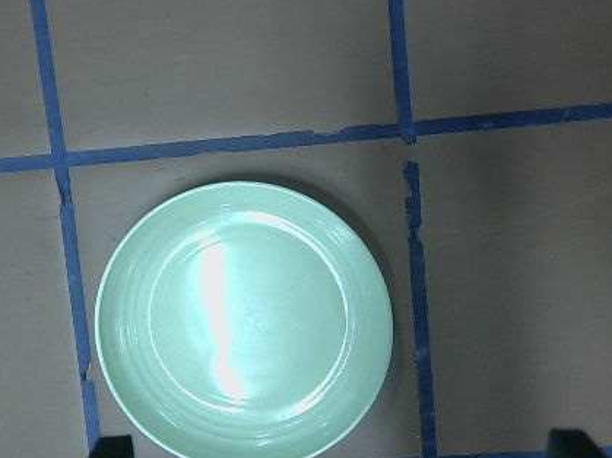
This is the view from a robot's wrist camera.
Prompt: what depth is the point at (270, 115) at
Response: approx. 46.3 cm

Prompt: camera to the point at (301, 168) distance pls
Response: approx. 46.9 cm

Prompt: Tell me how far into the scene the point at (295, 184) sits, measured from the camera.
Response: approx. 47.0 cm

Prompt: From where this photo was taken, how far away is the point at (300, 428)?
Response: approx. 48.7 cm

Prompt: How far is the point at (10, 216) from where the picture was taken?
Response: approx. 47.6 cm

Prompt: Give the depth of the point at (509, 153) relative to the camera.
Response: approx. 46.5 cm

